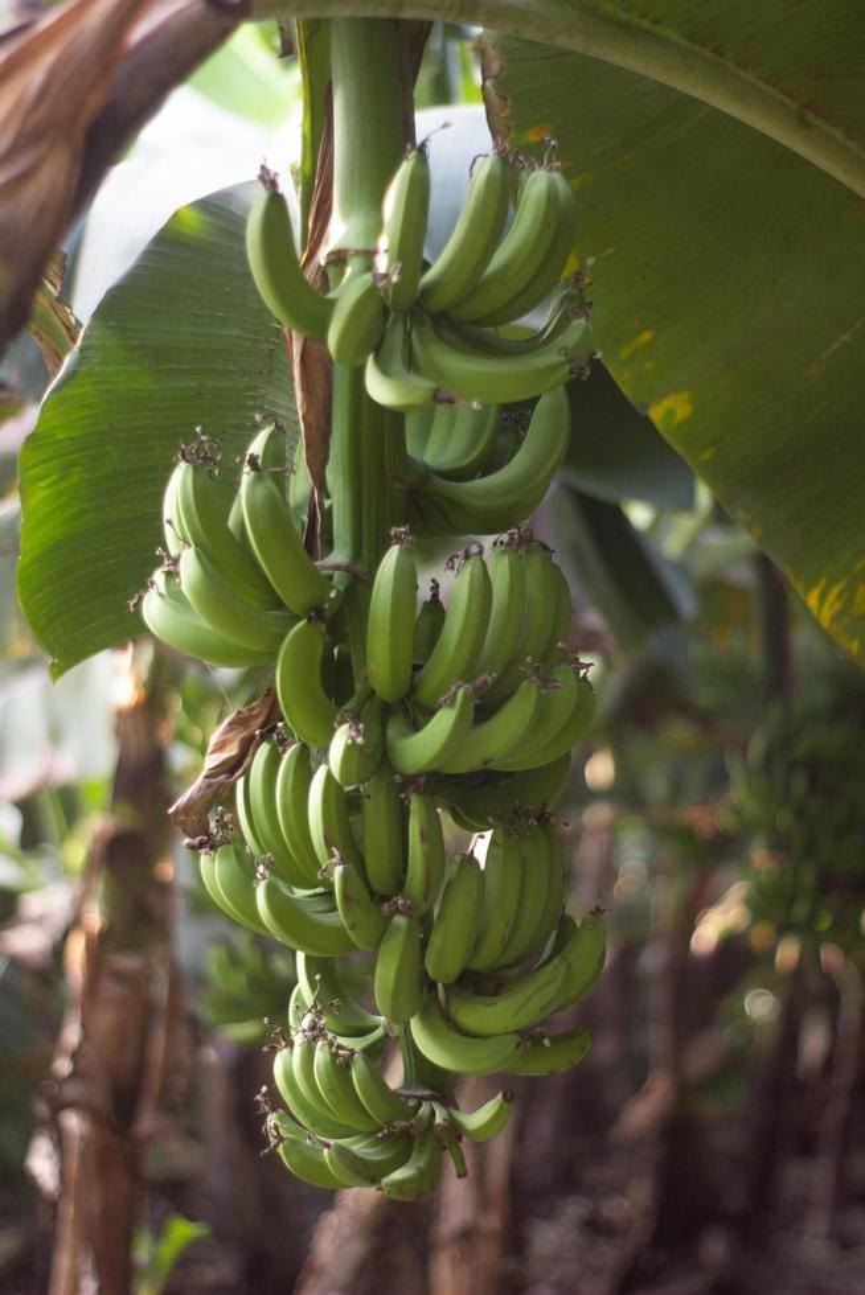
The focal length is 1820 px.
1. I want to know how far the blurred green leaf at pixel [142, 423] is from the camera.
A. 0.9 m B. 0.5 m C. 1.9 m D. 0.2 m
C
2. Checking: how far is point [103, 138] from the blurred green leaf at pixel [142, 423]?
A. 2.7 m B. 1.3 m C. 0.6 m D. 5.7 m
C
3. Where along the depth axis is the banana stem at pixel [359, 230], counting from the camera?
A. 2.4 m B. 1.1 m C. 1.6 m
C
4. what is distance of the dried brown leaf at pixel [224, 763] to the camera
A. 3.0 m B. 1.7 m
B
